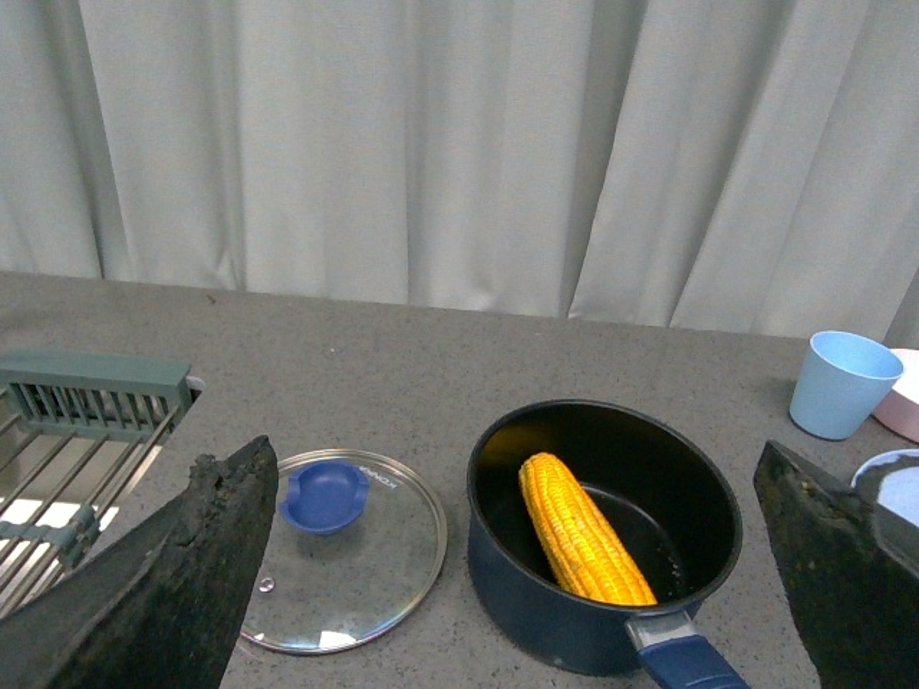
need distance the corn at <595, 567> to the cup at <850, 372>
Use cm. Answer in a sentence.
The straight-line distance between the corn at <595, 567> and the cup at <850, 372> is 32.6 centimeters.
Checking: how far is the corn from my camera right now? Use cm. Answer in a sentence.
From the lens, the corn is about 33.9 centimeters away.
The cup: how long? Use cm. Answer in a sentence.
In the real world, the longest dimension of the cup is about 10.3 centimeters.
